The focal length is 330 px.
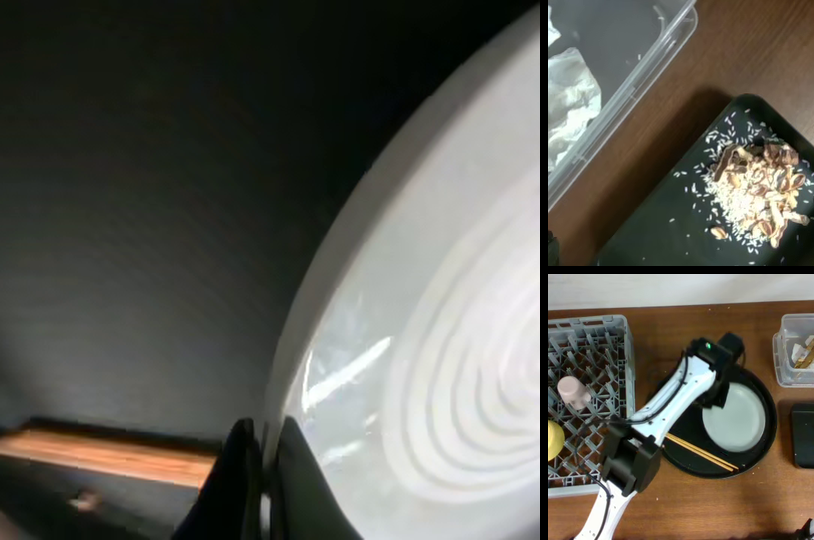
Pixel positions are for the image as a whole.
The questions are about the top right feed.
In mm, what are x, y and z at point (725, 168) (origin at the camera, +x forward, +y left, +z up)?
(360, -50, -39)

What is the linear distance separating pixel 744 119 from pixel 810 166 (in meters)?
0.093

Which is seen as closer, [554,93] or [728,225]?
[554,93]

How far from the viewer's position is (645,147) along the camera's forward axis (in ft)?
1.211

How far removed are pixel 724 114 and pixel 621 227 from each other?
0.168 m

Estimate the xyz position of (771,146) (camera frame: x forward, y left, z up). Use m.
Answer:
(0.352, -0.100, -0.014)

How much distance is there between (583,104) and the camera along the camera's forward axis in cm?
33.1

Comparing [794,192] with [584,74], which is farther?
[794,192]

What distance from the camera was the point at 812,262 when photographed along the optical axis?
1.143 ft

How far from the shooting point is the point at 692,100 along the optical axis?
367mm

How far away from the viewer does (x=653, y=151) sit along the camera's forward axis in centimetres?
37.0

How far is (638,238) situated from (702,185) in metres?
0.093

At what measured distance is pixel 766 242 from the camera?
37.3cm

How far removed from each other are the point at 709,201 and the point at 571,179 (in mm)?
154

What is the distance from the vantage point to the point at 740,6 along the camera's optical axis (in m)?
0.362

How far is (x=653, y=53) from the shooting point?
10.57 inches

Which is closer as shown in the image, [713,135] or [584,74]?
[584,74]
